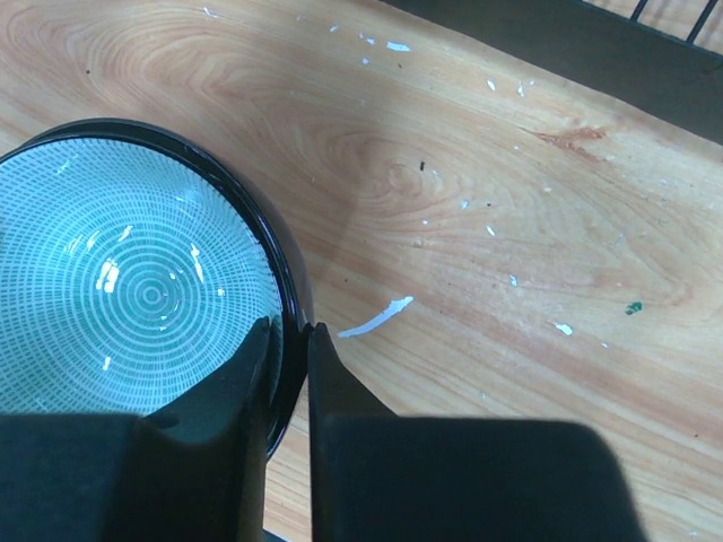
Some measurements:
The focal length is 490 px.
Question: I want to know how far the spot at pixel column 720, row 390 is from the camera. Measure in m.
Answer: Roughly 0.19 m.

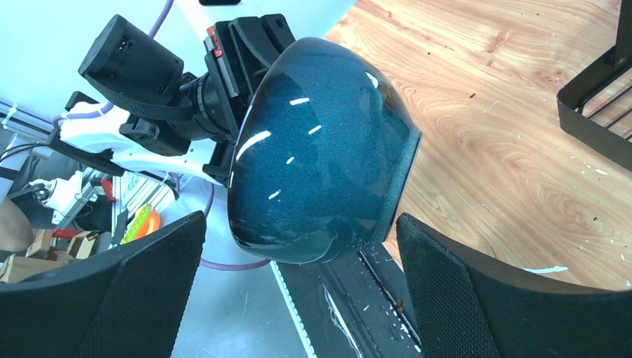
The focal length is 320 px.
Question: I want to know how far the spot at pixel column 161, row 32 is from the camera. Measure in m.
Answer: Roughly 0.60 m.

